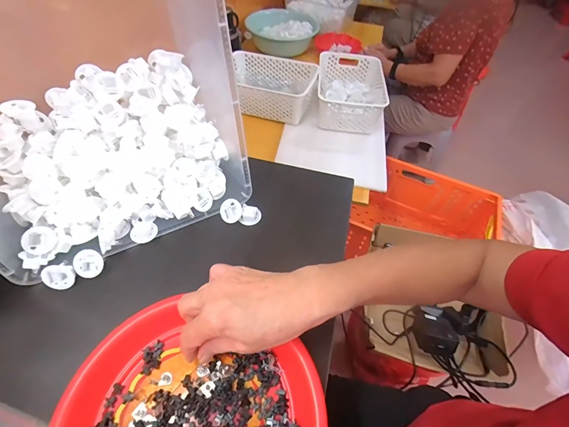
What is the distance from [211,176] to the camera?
1.418 ft

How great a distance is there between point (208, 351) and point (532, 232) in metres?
1.213

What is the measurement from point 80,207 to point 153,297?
0.185 metres

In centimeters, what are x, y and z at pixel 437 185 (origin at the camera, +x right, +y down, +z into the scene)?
(61.0, -11.3, 119.7)

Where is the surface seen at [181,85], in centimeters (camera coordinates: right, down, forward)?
(-13.7, -17.0, 39.9)

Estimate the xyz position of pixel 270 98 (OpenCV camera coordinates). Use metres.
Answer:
(-0.043, -0.350, 0.912)

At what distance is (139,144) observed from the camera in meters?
0.399

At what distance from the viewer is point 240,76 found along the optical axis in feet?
3.449

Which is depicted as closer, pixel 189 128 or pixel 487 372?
pixel 189 128

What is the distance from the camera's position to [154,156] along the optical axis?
400 millimetres

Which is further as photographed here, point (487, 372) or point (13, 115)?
point (487, 372)

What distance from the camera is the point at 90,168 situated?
1.253 feet

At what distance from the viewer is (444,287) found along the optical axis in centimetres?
30.3

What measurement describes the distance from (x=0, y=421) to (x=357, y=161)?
0.829m

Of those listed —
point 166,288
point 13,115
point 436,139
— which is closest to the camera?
point 13,115

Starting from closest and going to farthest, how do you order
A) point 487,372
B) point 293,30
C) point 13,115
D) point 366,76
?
1. point 13,115
2. point 487,372
3. point 366,76
4. point 293,30

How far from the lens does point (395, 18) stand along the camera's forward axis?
188.0cm

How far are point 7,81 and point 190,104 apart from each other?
20.6cm

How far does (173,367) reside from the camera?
305 mm

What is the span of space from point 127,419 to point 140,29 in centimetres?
44.4

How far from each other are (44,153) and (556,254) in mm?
552

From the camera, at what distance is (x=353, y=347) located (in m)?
0.864
